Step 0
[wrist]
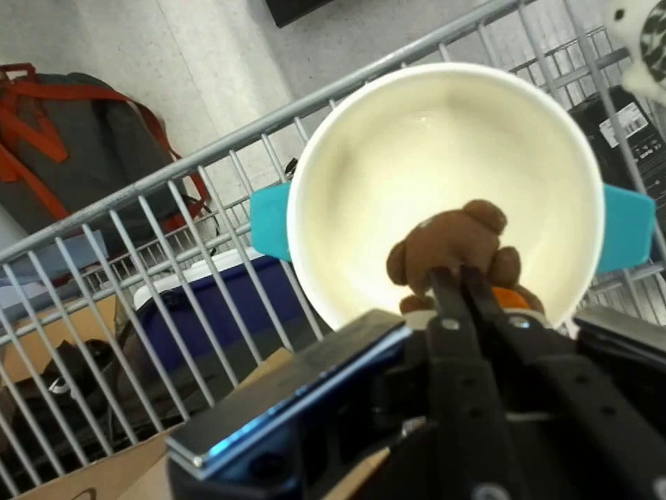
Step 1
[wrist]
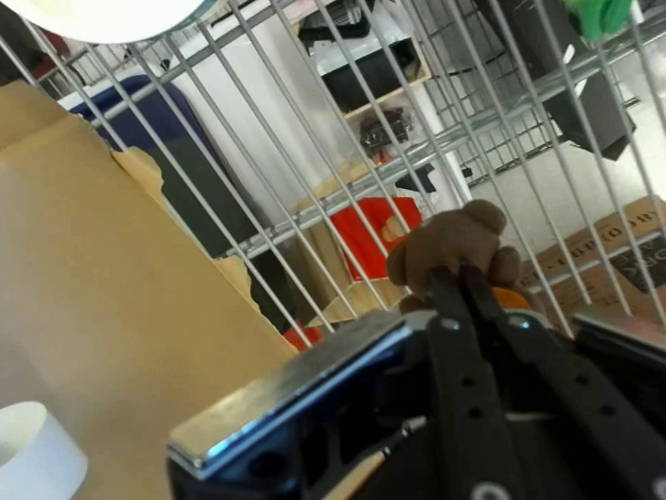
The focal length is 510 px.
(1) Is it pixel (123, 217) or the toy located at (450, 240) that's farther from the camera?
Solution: Pixel (123, 217)
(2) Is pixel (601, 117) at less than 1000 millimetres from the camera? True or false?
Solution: True
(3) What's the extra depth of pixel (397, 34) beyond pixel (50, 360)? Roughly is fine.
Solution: 340 millimetres
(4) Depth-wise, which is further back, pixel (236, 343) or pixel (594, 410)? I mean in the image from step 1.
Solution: Pixel (236, 343)
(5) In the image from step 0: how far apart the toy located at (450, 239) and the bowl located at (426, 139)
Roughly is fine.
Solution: 66 millimetres
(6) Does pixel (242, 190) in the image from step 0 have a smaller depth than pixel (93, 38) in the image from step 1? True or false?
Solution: False
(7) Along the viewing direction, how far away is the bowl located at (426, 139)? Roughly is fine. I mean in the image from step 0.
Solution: 223 millimetres
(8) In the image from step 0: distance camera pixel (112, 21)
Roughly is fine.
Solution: 965 millimetres
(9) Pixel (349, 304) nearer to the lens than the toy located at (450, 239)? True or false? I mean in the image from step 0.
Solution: False
